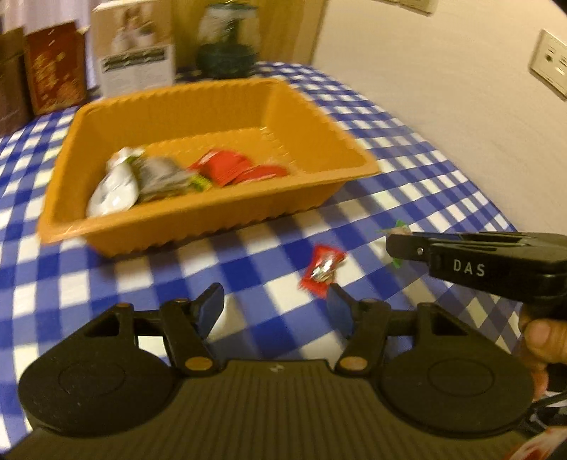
Check which of the spot at (235, 22) and the spot at (132, 297) is farther from the camera.
a. the spot at (235, 22)
b. the spot at (132, 297)

a

Ranking the spot at (299, 190) and the spot at (94, 46) by distance from the camera, which comes out farther?
a. the spot at (94, 46)
b. the spot at (299, 190)

a

What depth would a depth sensor at the camera report for the spot at (342, 141)?
a. 12.5 cm
b. 24.2 cm
c. 90.1 cm
d. 46.7 cm

b

What is the distance between the spot at (132, 297) and the spot at (168, 153), measured point to point?
a. 6.5 cm
b. 18.2 cm
c. 10.9 cm
d. 30.5 cm

b

Straight-line distance, the spot at (94, 46) to the spot at (342, 141)?
a. 40.3 cm
b. 391.7 cm
c. 86.0 cm
d. 183.5 cm

a

